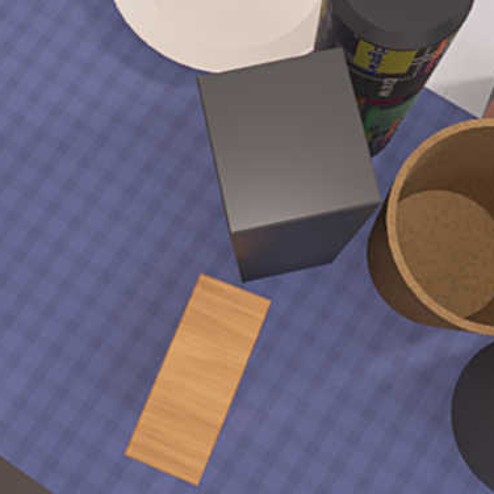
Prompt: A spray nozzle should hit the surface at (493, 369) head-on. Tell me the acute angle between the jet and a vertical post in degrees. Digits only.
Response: 89

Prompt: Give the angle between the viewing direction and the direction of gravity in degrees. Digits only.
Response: 10

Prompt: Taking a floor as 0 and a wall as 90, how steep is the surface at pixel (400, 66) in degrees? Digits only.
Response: 90

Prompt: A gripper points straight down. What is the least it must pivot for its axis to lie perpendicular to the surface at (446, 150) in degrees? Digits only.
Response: 86

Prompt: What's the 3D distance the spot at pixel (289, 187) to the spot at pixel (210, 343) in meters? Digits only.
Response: 0.096

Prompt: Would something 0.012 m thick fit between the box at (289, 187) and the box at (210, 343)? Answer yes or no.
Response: No

